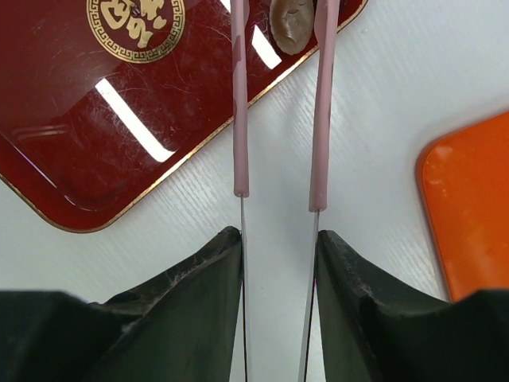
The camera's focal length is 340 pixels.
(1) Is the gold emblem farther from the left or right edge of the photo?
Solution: right
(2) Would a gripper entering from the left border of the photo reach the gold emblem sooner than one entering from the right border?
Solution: yes
